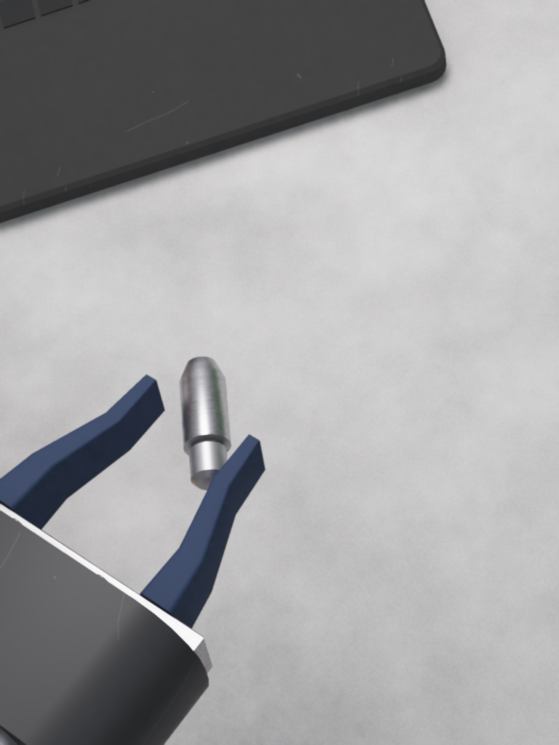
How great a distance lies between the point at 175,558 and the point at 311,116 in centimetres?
28.5

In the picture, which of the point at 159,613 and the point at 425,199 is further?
the point at 425,199

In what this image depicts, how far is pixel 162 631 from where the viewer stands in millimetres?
416

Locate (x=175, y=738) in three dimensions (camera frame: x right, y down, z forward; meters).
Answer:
(-0.040, 0.142, 0.565)

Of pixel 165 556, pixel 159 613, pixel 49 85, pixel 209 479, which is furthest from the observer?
pixel 49 85

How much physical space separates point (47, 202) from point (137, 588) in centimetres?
18.8

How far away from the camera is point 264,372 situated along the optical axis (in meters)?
0.62

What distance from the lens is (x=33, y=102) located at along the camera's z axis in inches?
26.87

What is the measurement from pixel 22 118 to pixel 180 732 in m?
0.29

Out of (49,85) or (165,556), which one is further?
(49,85)

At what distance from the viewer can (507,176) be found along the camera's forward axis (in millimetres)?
641

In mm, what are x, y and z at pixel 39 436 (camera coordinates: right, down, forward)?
(-103, 27, 626)

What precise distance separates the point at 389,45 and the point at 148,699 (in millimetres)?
361

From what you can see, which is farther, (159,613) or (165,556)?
(165,556)

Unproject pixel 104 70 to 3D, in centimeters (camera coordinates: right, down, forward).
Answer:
(-8.2, -14.2, 68.3)

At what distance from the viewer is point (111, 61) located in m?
0.69

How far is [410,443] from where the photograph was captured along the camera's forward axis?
23.56 inches

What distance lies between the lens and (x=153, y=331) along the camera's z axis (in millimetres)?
638

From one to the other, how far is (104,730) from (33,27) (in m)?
0.40

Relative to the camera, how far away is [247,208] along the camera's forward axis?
65.5cm

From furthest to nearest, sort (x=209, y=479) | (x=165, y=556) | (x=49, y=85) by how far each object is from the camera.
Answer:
1. (x=49, y=85)
2. (x=165, y=556)
3. (x=209, y=479)

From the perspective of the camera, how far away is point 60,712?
40.2cm

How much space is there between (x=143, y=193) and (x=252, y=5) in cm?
10.5
